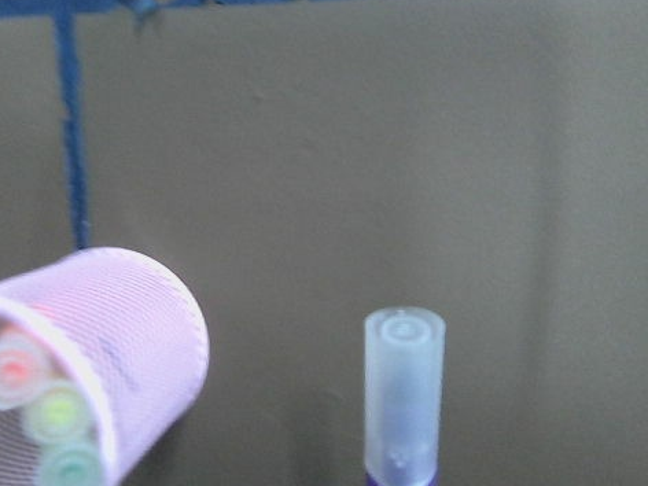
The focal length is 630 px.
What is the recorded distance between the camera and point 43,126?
0.889 ft

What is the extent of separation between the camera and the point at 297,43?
0.251 metres

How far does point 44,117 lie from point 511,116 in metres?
0.194

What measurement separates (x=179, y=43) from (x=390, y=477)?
0.192 meters

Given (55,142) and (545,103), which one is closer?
(545,103)

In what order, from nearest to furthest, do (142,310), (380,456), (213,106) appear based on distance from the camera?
(380,456) → (142,310) → (213,106)

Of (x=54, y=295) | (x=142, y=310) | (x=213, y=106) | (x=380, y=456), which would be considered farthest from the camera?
(x=213, y=106)

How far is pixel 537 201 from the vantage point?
0.247 m

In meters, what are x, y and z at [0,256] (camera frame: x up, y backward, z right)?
(-0.006, -0.282, -0.141)

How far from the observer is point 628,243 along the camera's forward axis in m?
0.245

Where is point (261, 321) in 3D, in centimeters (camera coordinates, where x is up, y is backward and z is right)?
(-3.3, -27.0, -2.6)

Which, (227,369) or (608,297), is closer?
(608,297)

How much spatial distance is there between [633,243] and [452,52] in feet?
0.337

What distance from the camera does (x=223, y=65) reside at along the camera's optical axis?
0.257 metres

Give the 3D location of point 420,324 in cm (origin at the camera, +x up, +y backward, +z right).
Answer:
(-1.9, -14.7, 2.2)

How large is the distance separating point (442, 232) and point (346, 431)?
0.307 feet

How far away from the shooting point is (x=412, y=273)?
259 mm

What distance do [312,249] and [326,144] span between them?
43 mm

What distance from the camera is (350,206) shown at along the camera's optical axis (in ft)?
0.847

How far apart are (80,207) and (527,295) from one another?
0.624 feet

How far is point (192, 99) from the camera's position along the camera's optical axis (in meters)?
0.260

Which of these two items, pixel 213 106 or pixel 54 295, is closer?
pixel 54 295

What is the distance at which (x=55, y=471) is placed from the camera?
0.165 meters
